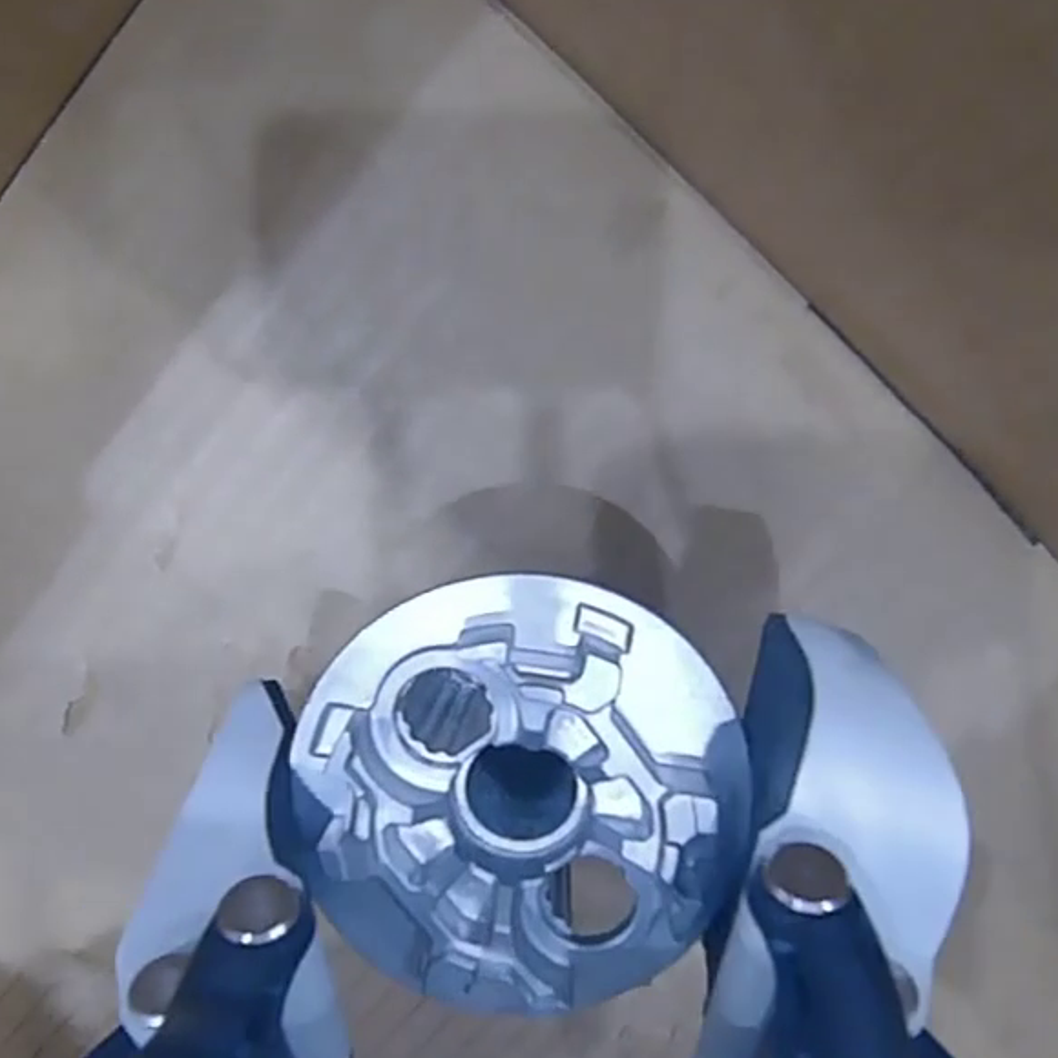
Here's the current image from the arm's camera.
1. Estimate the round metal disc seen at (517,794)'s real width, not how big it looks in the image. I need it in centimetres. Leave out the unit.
5.3
